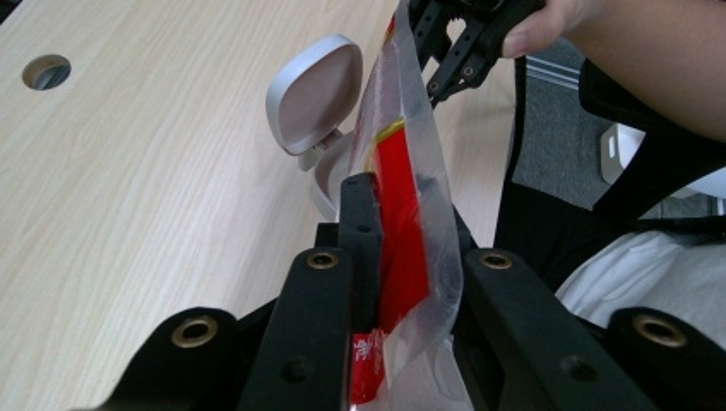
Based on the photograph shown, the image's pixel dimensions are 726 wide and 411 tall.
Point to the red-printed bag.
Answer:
(403, 223)

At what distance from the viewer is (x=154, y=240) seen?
1.140 feet

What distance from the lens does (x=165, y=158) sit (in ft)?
1.241

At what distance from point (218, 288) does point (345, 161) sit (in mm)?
168

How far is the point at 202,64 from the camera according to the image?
1.391 ft

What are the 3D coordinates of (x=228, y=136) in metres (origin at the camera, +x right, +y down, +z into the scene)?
(-0.142, -0.073, 0.392)

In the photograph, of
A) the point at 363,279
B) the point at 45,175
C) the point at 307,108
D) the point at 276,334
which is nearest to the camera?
the point at 276,334

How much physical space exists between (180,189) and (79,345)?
0.157 metres

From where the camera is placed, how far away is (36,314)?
0.318 metres

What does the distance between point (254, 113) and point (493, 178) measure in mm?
267

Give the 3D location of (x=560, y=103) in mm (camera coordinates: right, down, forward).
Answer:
(638, -329, 1191)

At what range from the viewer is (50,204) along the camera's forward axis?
35.3 cm

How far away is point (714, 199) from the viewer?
1.063m

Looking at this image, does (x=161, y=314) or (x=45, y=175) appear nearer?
(x=161, y=314)

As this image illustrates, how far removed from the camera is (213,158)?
1.252 feet

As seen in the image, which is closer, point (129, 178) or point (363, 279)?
point (363, 279)

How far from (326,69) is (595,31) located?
0.676 ft

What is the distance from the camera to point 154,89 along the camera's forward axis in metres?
0.407
